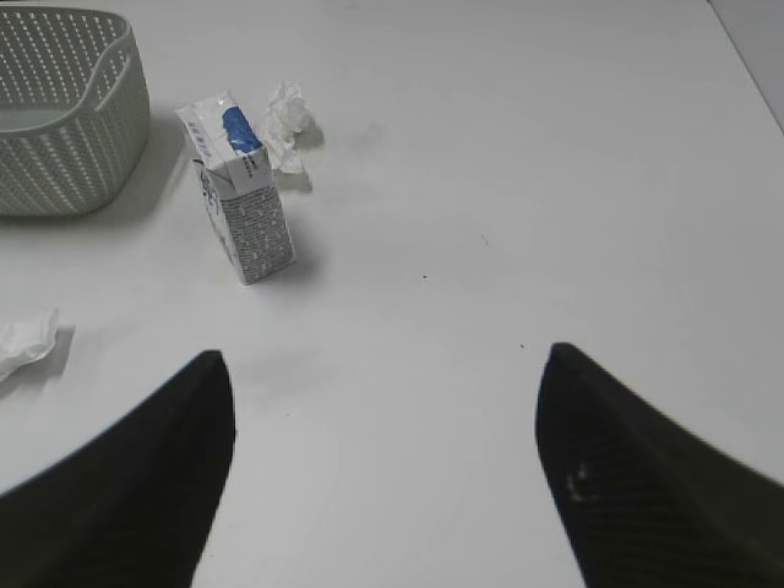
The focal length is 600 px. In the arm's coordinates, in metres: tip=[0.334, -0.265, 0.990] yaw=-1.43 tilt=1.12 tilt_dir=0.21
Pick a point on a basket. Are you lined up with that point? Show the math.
Basket: pixel (47, 156)
Spot straight below the gripper: below the image
Gap right in the image ≈ -0.233 m
Gap up in the image ≈ 0.253 m
Image right, in the arm's axes = (cos(yaw), sin(yaw)) = (cos(-1.43), sin(-1.43)) = (0.140, -0.990)
Image up, in the arm's axes = (-sin(yaw), cos(yaw)) = (0.990, 0.140)
Move = gap right * image right + gap up * image up = -0.233 * (0.140, -0.990) + 0.253 * (0.990, 0.140) = (0.218, 0.266) m
New position = tip + move = (0.334, -0.265) + (0.218, 0.266) = (0.552, 0.001) m
Length of the move = sqrt(0.218^2 + 0.266^2) = 0.344 m
Lined up (within 0.02 m)? 0.344 >= 0.02, so no
